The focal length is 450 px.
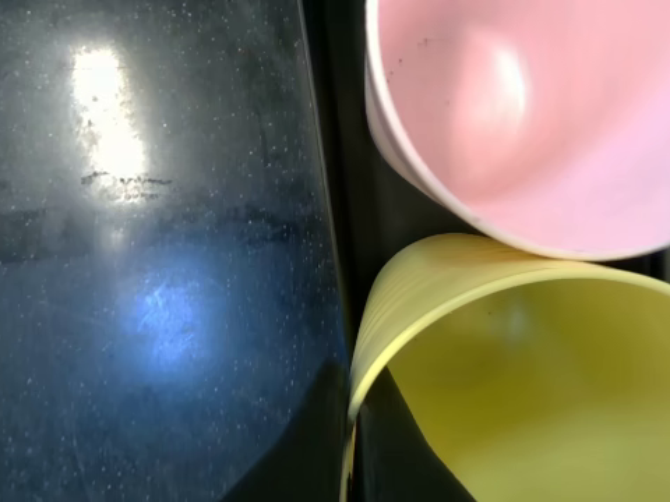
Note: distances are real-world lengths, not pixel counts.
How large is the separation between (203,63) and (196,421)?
13.2 centimetres

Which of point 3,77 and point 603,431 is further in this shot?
point 3,77

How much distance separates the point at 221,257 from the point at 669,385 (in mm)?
136

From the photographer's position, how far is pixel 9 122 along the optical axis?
0.488ft

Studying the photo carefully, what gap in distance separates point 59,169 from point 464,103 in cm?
14.0

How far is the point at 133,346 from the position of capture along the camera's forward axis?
166 millimetres

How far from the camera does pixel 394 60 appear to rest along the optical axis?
14.8cm

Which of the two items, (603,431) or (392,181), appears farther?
(392,181)

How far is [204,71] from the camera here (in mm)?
154

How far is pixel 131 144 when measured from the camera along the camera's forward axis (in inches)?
6.09

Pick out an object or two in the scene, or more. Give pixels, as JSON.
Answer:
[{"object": "pink cup", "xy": [561, 127]}]

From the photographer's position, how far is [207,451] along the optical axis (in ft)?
0.58

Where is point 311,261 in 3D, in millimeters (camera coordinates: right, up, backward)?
(-9, -4, -168)

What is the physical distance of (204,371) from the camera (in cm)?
17.0

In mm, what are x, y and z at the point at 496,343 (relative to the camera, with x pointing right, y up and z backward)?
(56, -32, -157)

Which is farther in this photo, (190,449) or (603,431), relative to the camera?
(190,449)

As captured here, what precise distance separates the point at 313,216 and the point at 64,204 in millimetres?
87

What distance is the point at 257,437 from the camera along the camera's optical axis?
0.581ft
